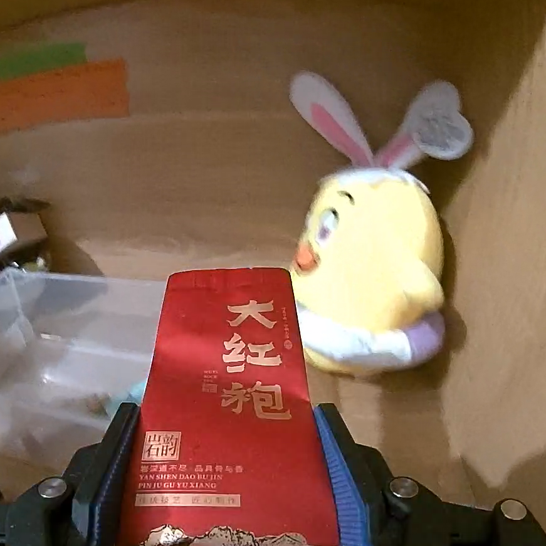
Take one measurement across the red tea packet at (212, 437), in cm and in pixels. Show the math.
Physical span ≈ 5.0 cm
Endpoints: (134, 438), (319, 437)
Apparent span = √((319 − 134)² + (438 − 437)²) = 185 px
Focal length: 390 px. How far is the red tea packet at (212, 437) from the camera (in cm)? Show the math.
Depth = focal length × physical span / apparent span = 390 × 5.0 / 185 = 10.5 cm
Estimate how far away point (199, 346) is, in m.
0.133
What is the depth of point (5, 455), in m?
0.250
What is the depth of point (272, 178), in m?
0.383
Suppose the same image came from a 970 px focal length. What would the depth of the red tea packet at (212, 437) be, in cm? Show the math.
Depth = focal length × physical span / apparent span = 970 × 5.0 / 185 = 26.2 cm
